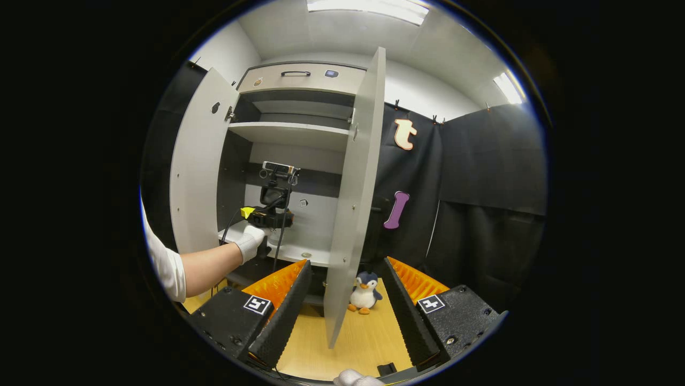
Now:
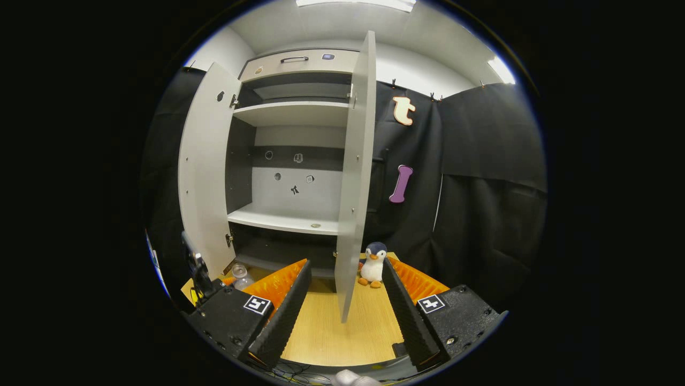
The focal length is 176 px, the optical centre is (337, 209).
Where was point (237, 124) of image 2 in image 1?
[232, 138]
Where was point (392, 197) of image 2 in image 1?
[386, 223]
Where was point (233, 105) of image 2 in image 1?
[229, 118]
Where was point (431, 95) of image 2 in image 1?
[434, 118]
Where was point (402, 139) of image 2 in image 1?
[401, 164]
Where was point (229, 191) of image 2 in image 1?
[220, 209]
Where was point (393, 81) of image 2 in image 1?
[396, 102]
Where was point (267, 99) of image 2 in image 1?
[266, 114]
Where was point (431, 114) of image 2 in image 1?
[432, 139]
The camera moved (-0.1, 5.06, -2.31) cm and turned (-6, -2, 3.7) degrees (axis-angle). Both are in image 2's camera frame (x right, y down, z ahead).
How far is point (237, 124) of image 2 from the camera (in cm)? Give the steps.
Match in image 1: (232, 138)
Lens distortion: too large to triangulate
Depth ≈ 52.1 cm
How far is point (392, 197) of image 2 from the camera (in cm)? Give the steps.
Match in image 1: (386, 223)
Lens distortion: small
Corrected for the turn = (386, 223) rotated by (6, 2, -3.7) degrees = (393, 201)
Parallax in y = 201 - 197 = 4 px, too small to triangulate
Depth ≈ 118.8 cm
